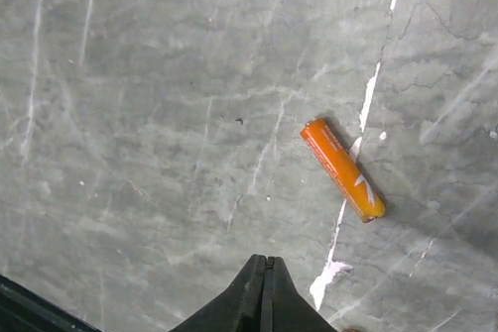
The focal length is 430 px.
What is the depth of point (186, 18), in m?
0.173
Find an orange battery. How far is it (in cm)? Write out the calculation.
Position in the image: (334, 159)
Edges: (309, 123), (377, 217)
Span in pixels = √((377 - 309)² + (217 - 123)²) = 116 px
Real span ≈ 4.4 cm
Distance = focal length · real span / span in pixels = 430 · 4.4 / 116 = 16.3 cm
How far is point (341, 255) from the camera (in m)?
0.186
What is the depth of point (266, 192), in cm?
19.0
